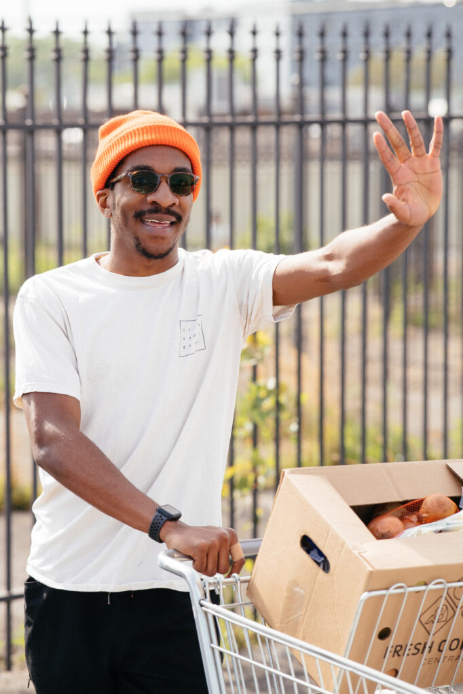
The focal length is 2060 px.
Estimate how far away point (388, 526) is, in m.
2.885
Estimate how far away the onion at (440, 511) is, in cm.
289.8
